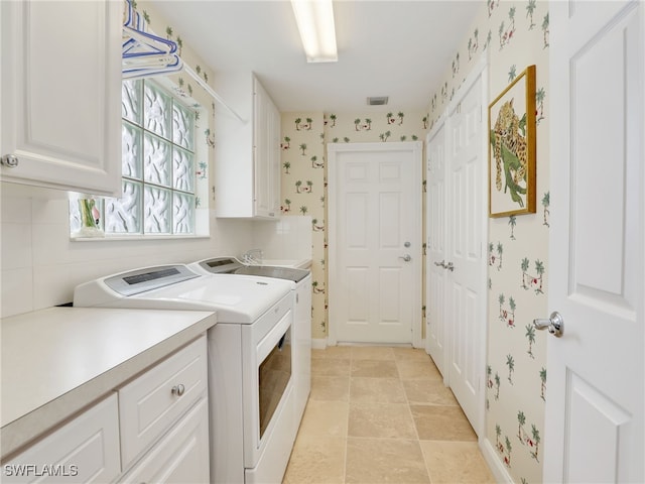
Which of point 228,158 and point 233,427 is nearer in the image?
point 233,427

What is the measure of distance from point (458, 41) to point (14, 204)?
242 cm

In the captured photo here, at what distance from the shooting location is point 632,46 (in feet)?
1.95

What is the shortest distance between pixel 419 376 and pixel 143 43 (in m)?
2.74

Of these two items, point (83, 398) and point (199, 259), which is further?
point (199, 259)

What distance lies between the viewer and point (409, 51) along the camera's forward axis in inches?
85.7

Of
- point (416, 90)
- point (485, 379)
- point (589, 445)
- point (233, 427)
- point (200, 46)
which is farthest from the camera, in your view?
point (416, 90)

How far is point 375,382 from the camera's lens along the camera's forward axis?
2.53 m

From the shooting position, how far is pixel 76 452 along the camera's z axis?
561 millimetres

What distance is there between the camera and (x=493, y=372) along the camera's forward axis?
5.20 feet

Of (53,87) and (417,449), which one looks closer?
(53,87)

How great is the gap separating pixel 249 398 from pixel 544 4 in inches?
66.8

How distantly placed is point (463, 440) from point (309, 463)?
878 mm

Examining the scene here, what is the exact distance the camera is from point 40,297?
112 centimetres

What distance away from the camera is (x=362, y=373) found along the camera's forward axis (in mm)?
2691

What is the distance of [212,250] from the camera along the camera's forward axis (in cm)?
242

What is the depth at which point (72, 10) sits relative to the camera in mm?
873

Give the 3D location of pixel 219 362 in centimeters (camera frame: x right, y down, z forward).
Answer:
(-34, 40, 107)

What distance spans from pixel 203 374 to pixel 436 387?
2.00m

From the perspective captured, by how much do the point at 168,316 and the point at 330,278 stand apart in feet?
7.83

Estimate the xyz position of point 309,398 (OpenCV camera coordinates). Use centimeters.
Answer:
(-9, 112, 229)

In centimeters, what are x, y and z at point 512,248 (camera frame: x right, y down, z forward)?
(82, 3, 138)

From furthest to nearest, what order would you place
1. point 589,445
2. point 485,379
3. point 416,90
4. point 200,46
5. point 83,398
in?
1. point 416,90
2. point 200,46
3. point 485,379
4. point 589,445
5. point 83,398
